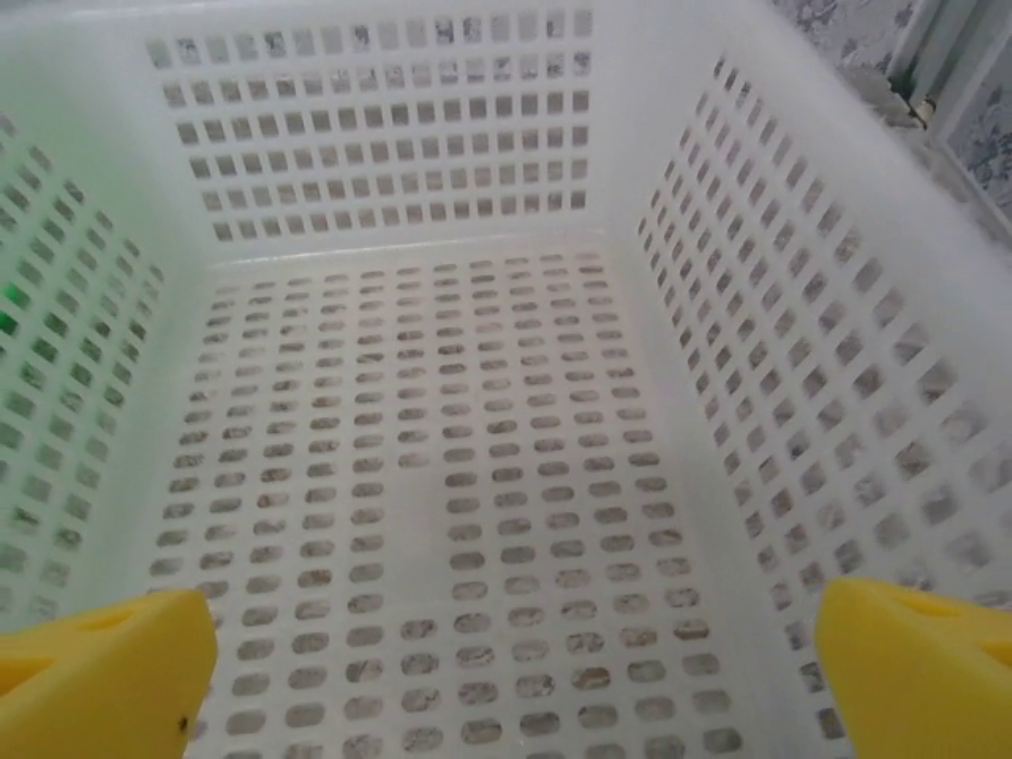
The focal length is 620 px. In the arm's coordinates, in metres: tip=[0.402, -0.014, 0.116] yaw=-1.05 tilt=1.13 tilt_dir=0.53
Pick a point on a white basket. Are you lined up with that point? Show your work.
White basket: pixel (503, 343)
Going straight down, the gripper lands at: (521, 731)
Gap right in the image ~ -0.004 m
Gap up in the image ~ 0.136 m
Image right, in the arm's axes = (cos(yaw), sin(yaw)) = (cos(-1.05), sin(-1.05)) = (0.498, -0.867)
Image up, in the arm's axes = (-sin(yaw), cos(yaw)) = (0.867, 0.498)
Move = gap right * image right + gap up * image up = -0.004 * (0.498, -0.867) + 0.136 * (0.867, 0.498) = (0.116, 0.071) m
Goal = tip + move = (0.402, -0.014) + (0.116, 0.071) = (0.518, 0.057) m
Distance to move = sqrt(0.116**2 + 0.071**2) = 0.136 m
Lined up (within 0.02 m)? 0.136 >= 0.02, so no
